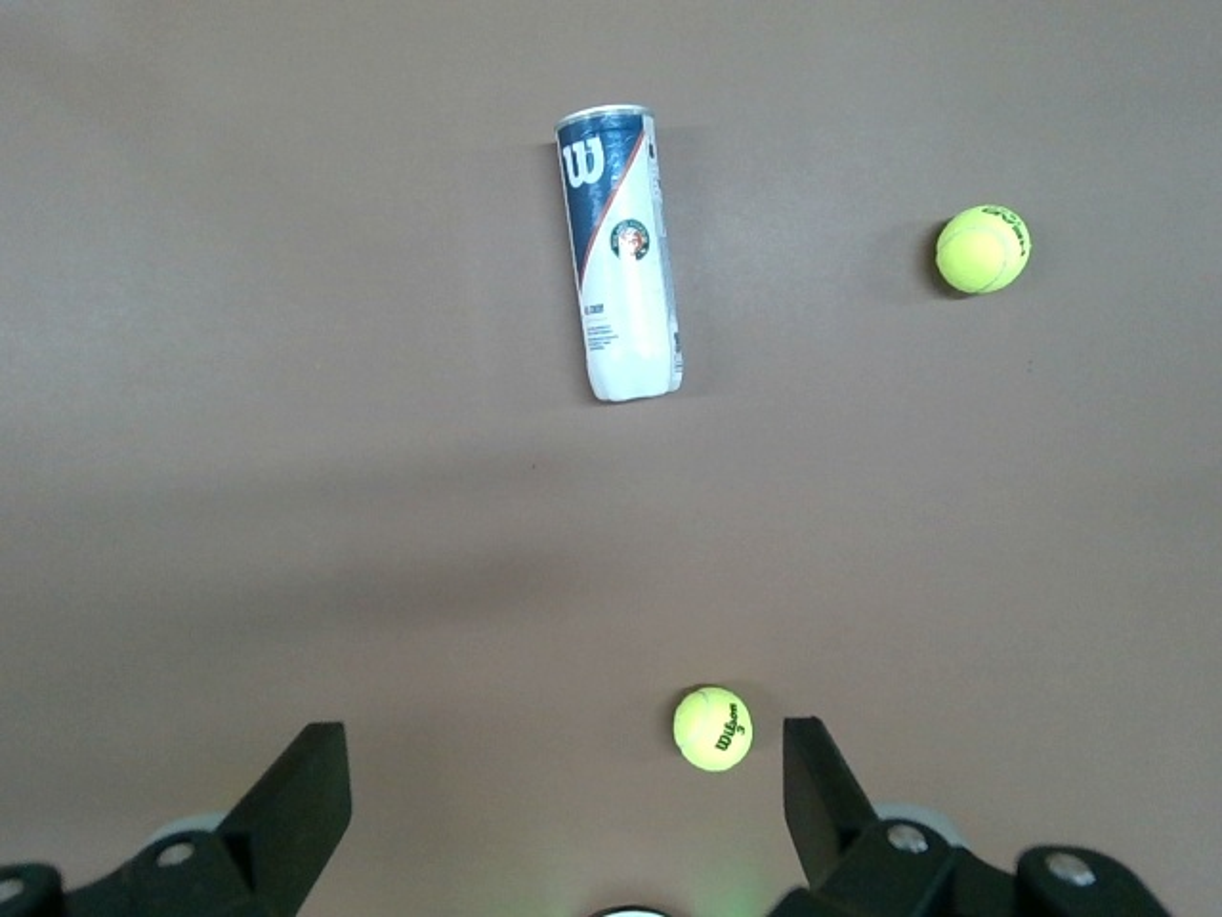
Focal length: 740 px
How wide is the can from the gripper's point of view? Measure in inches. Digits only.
2.8
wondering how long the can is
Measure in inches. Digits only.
8.2
